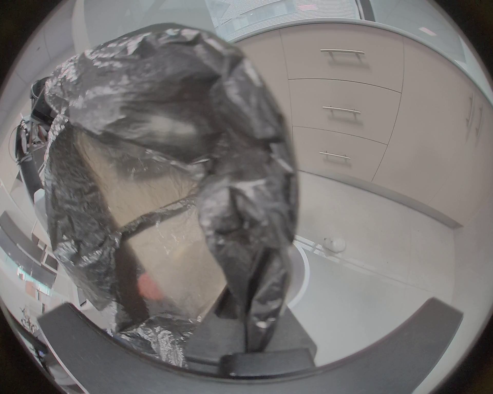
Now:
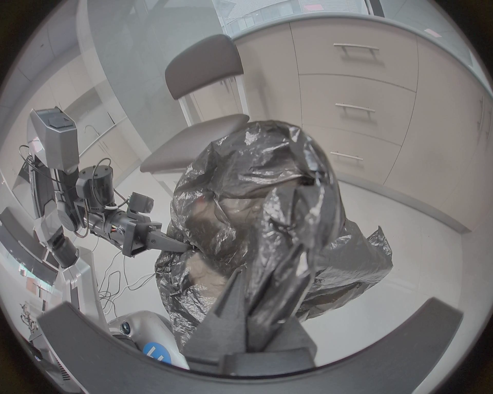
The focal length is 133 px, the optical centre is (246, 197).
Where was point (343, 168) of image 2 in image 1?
[332, 166]
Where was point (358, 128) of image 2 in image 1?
[344, 129]
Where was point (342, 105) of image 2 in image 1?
[329, 107]
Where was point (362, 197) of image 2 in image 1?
[351, 194]
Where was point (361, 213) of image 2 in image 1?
[350, 209]
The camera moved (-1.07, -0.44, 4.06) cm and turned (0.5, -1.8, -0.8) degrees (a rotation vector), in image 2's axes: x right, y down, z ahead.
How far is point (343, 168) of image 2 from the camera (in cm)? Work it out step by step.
Match in image 1: (332, 166)
Lens distortion: too large to triangulate
Depth ≈ 57.2 cm
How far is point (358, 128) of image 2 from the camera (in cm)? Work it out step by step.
Match in image 1: (344, 129)
Lens distortion: too large to triangulate
Depth ≈ 40.1 cm
